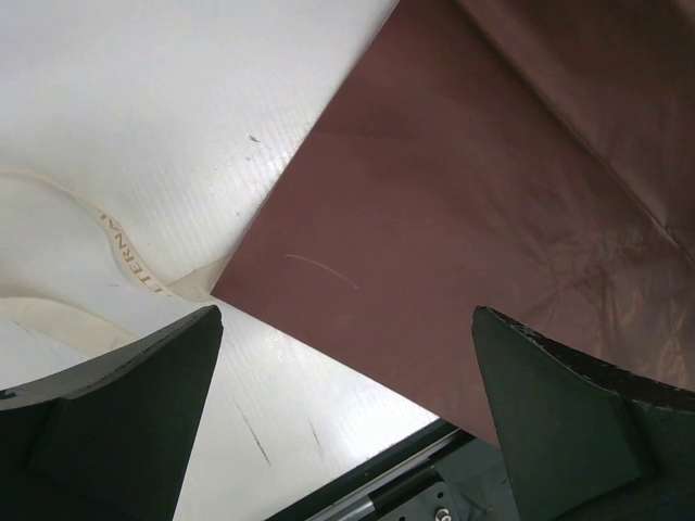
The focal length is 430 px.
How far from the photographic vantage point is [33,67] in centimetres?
23.0

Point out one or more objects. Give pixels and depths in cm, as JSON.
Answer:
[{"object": "cream ribbon", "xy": [131, 262], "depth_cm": 26.5}]

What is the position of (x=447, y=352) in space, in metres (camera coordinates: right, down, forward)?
(0.085, 0.073, 0.365)

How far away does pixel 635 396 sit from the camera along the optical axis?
0.232 ft

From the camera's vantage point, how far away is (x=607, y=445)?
0.071 metres

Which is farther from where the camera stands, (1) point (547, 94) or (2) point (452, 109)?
(1) point (547, 94)

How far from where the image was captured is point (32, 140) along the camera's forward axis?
236mm

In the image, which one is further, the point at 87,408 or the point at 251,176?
the point at 251,176

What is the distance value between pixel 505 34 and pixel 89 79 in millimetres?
289

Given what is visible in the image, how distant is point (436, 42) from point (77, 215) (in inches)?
10.48

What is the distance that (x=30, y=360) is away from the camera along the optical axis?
257 mm

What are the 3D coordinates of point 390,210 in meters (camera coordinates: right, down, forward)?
(0.031, -0.043, 0.320)

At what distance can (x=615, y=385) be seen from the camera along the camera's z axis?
0.258 feet

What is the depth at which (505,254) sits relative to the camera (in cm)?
36.6

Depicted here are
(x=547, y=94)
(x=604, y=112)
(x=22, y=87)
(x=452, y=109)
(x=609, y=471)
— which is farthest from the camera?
(x=604, y=112)

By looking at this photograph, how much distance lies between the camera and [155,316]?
27.7cm

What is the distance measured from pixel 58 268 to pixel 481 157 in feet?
1.005

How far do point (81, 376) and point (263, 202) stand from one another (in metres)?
0.212
